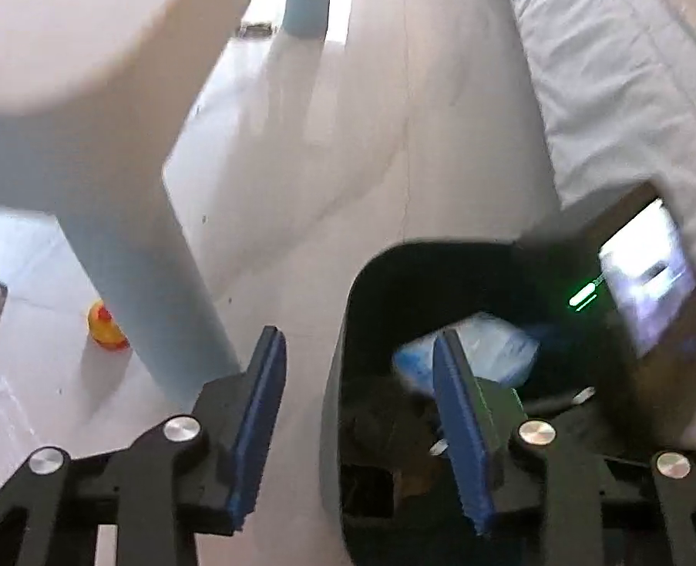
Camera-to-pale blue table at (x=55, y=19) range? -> 9.7 centimetres
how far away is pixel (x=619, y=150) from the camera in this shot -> 35.4 centimetres
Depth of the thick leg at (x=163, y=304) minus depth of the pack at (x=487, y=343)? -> -5.3 centimetres
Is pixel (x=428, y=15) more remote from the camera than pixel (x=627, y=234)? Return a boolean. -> true
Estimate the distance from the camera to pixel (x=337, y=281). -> 58.2 centimetres
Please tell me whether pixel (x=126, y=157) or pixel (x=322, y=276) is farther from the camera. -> pixel (x=322, y=276)
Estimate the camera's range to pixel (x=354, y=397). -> 51.6 centimetres
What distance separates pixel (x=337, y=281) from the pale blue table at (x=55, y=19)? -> 49.4 centimetres
